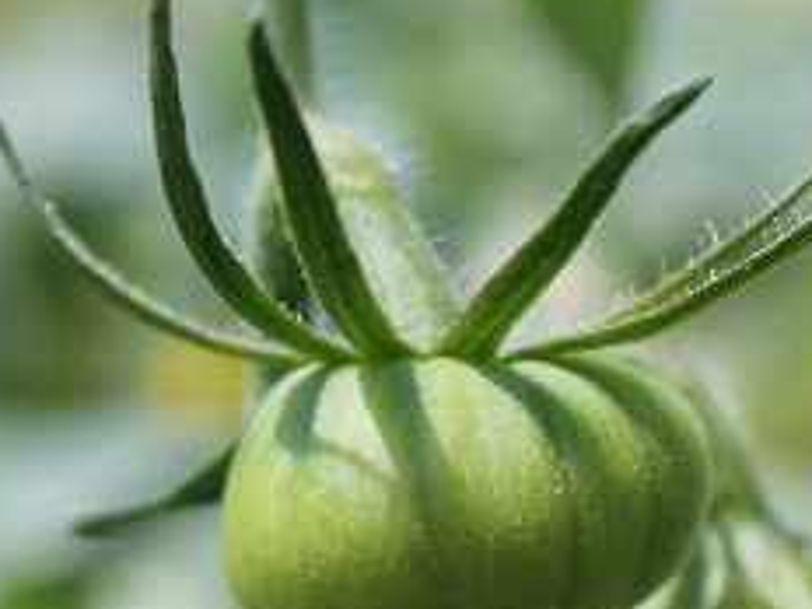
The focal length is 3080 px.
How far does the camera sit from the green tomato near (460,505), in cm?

18.8 cm from the camera.

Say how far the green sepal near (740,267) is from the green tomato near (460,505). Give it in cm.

Best guess: 2.2 cm.

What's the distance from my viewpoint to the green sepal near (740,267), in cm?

Its depth is about 18.5 cm.

